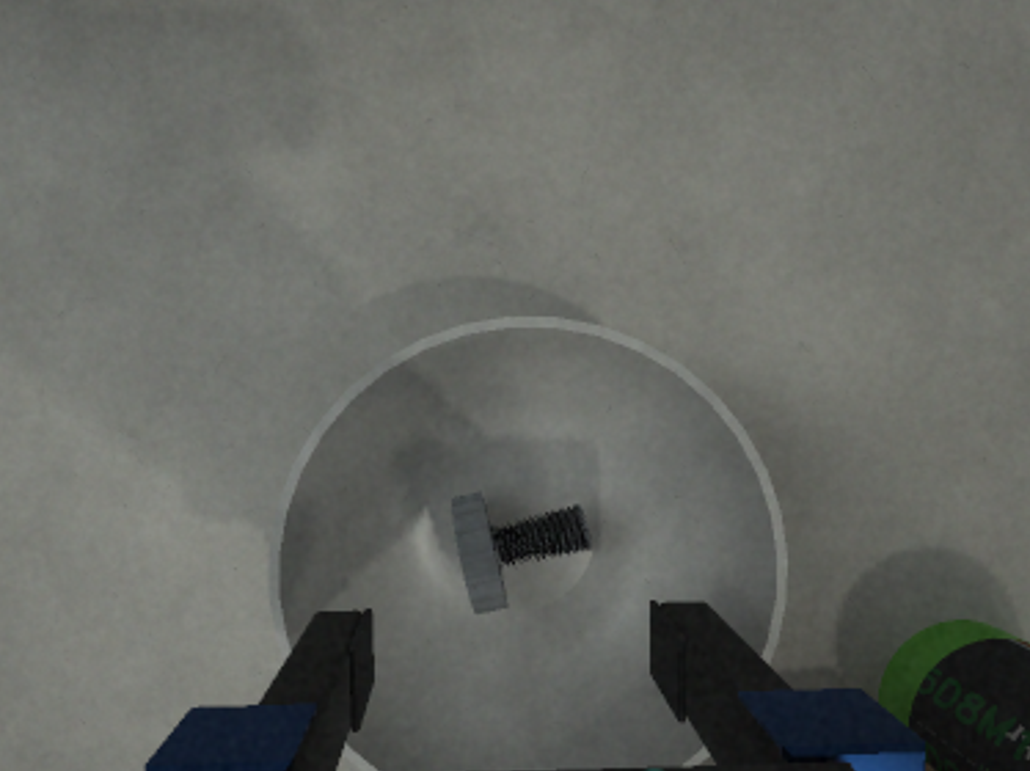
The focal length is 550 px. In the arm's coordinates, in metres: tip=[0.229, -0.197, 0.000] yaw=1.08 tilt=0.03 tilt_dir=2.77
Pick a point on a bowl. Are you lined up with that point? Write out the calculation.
Bowl: pixel (563, 618)
Spot straight below the gripper: (505, 603)
Gap right in the image ≈ 0.023 m
Gap up in the image ≈ -0.017 m
Image right, in the arm's axes = (cos(yaw), sin(yaw)) = (cos(1.08), sin(1.08)) = (0.471, 0.882)
Image up, in the arm's axes = (-sin(yaw), cos(yaw)) = (-0.882, 0.471)
Move = gap right * image right + gap up * image up = 0.023 * (0.471, 0.882) + (-0.017) * (-0.882, 0.471) = (0.026, 0.012) m
Goal = tip + move = (0.229, -0.197) + (0.026, 0.012) = (0.255, -0.185) m
Distance to move = sqrt(0.026^2 + 0.012^2) = 0.029 m
Lined up (within 0.02 m)? 0.029 >= 0.02, so no
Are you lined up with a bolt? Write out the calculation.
Bolt: pixel (508, 543)
Spot straight below the gripper: (505, 603)
Gap right in the image ≈ 0.001 m
Gap up in the image ≈ 0.019 m
Image right, in the arm's axes = (cos(yaw), sin(yaw)) = (cos(1.08), sin(1.08)) = (0.471, 0.882)
Image up, in the arm's axes = (-sin(yaw), cos(yaw)) = (-0.882, 0.471)
Move = gap right * image right + gap up * image up = 0.001 * (0.471, 0.882) + 0.019 * (-0.882, 0.471) = (-0.016, 0.010) m
Goal = tip + move = (0.229, -0.197) + (-0.016, 0.010) = (0.213, -0.187) m
Distance to move = sqrt((-0.016)^2 + 0.010^2) = 0.019 m
Lined up (within 0.02 m)? 0.019 < 0.02, so yes
